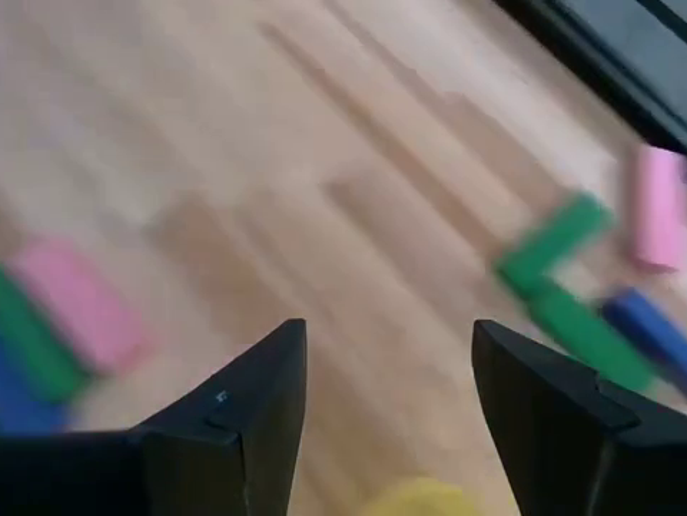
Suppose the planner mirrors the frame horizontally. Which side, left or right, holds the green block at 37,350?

right

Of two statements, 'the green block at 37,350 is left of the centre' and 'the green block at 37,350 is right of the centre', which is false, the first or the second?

the second

